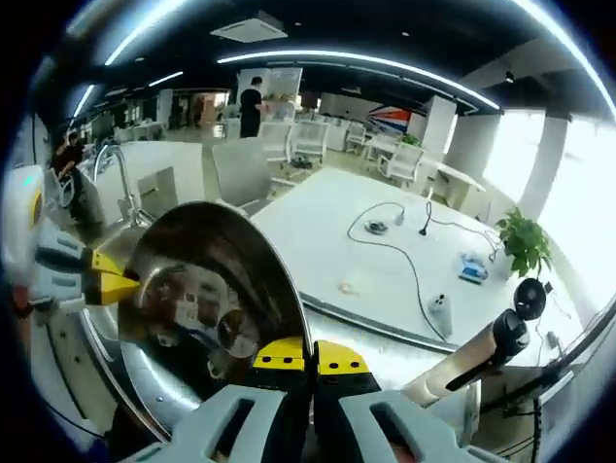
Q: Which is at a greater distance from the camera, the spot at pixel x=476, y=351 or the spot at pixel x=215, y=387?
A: spot at pixel x=476, y=351
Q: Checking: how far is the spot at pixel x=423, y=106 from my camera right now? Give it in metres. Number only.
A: 4.372
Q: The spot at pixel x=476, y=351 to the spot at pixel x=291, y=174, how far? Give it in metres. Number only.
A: 3.203
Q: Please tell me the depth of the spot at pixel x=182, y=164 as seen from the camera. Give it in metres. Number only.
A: 1.637
